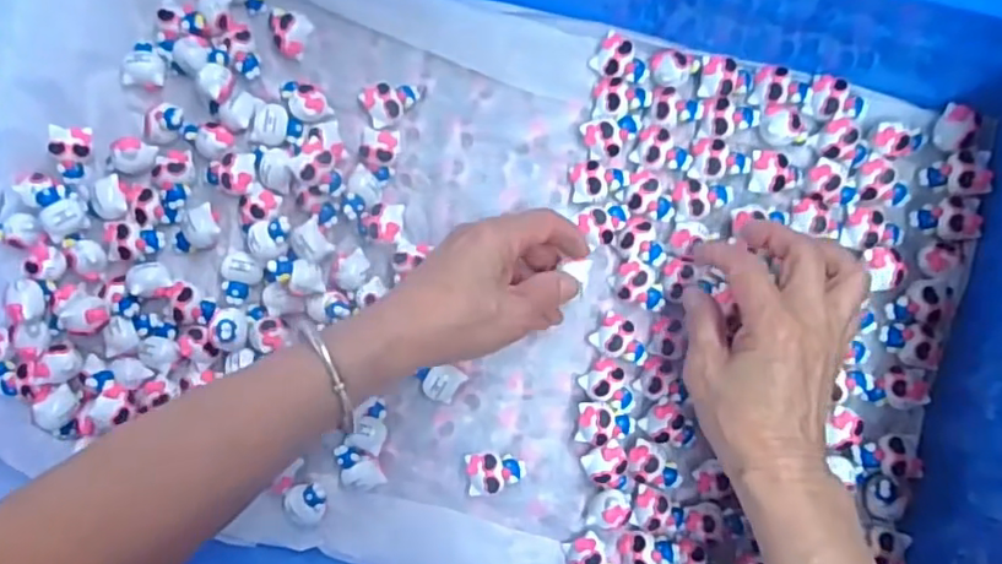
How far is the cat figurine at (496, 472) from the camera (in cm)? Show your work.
Edge pixels: (463, 473), (523, 473)
True size ~ 3.6 cm
Size in pixels = 523 - 463 = 60 px
Focal length ~ 710 px
Distance = focal length * true size / size in pixels = 710 * 3.6 / 60 = 42.6 cm
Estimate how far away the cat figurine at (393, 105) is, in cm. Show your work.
Edge pixels: (358, 99), (421, 99)
True size ~ 4.0 cm
Size in pixels = 421 - 358 = 63 px
Distance = focal length * true size / size in pixels = 710 * 4.0 / 63 = 45.1 cm
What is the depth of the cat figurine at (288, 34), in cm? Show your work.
Edge pixels: (290, 10), (290, 59)
True size ~ 3.1 cm
Size in pixels = 59 - 10 = 49 px
Distance = focal length * true size / size in pixels = 710 * 3.1 / 49 = 44.9 cm
